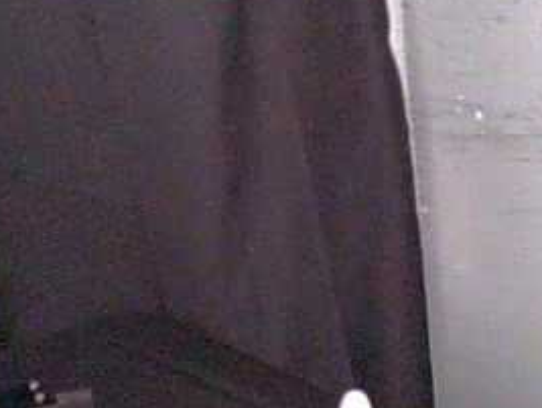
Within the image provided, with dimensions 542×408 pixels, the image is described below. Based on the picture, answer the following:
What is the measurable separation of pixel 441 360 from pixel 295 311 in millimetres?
207

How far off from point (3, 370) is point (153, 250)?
0.627 feet

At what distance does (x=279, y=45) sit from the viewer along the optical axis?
2.685 ft

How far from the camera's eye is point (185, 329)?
30.67 inches

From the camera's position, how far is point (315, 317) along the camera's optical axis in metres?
0.936

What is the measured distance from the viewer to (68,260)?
0.799 meters

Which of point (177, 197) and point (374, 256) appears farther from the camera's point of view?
point (374, 256)

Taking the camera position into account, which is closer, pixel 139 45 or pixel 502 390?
pixel 139 45

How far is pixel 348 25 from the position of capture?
0.838 meters

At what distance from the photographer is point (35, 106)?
2.486 feet

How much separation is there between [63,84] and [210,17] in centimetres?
15.5

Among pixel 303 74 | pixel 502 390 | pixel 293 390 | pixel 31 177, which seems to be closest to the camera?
pixel 293 390

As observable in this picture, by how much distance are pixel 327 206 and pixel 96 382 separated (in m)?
0.339

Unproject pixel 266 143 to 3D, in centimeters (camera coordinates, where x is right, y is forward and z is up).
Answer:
(-0.4, 84.8, 6.4)

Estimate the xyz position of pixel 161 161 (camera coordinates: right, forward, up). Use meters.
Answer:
(-0.110, 0.812, 0.042)

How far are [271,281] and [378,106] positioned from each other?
0.225m

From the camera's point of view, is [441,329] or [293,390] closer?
[293,390]

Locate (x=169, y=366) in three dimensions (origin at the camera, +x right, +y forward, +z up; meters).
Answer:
(-0.089, 0.706, -0.144)

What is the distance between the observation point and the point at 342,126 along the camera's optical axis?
87.1 centimetres

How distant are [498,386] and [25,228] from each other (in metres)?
0.554

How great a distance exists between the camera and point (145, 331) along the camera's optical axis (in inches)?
30.48

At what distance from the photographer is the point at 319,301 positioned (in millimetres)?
929

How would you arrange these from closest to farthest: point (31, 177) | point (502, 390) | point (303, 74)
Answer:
point (31, 177), point (303, 74), point (502, 390)
